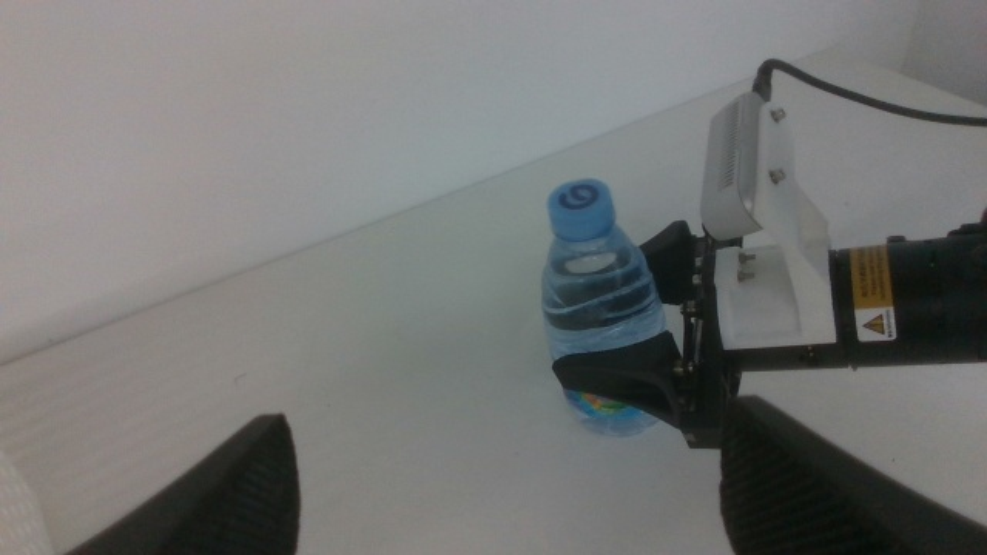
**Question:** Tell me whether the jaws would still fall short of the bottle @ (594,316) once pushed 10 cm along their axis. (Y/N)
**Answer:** Y

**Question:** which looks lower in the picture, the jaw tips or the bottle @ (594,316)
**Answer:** The jaw tips

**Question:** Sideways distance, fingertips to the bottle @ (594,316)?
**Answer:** Right: 4.7 cm

